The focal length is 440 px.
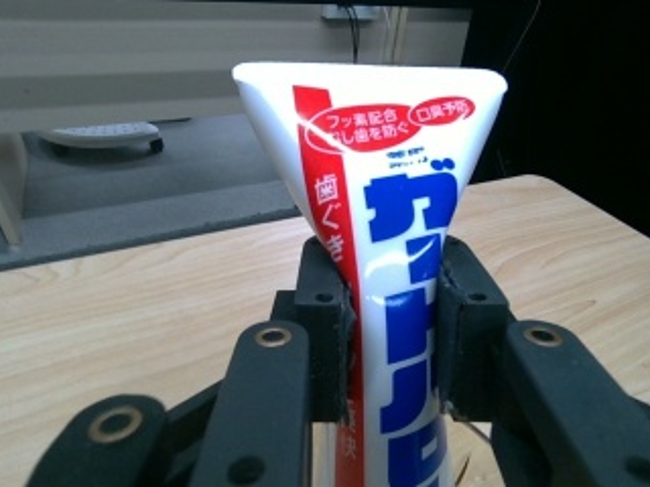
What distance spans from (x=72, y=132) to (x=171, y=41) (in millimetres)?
709

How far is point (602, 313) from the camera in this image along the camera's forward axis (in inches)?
12.77

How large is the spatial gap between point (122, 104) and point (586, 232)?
1.15 meters

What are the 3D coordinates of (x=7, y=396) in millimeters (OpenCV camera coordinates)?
(-169, 82, 237)

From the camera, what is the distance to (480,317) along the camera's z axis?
77 millimetres

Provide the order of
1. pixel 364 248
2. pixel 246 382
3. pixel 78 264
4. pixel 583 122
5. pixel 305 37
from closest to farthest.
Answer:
1. pixel 246 382
2. pixel 364 248
3. pixel 78 264
4. pixel 583 122
5. pixel 305 37

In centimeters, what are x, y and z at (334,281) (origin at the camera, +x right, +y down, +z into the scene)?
(0.2, 0.7, 8.5)

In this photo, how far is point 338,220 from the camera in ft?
0.28

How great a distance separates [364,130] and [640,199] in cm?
121.4

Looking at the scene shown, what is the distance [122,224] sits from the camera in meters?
1.36

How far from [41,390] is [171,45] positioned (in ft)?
3.59

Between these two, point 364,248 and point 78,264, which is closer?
point 364,248

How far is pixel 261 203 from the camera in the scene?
1512 millimetres

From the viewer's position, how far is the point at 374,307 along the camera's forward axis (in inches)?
3.40

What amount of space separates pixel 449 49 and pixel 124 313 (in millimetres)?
1388

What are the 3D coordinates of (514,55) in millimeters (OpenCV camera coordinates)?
(509, -503, 1162)

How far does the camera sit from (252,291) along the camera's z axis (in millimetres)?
316

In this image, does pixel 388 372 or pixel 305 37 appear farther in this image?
pixel 305 37

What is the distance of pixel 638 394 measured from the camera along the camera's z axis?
0.877 feet

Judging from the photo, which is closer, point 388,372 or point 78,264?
point 388,372

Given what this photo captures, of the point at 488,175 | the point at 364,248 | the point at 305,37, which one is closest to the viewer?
the point at 364,248

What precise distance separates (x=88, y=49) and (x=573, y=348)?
1.26 meters

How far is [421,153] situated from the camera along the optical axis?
0.09 m
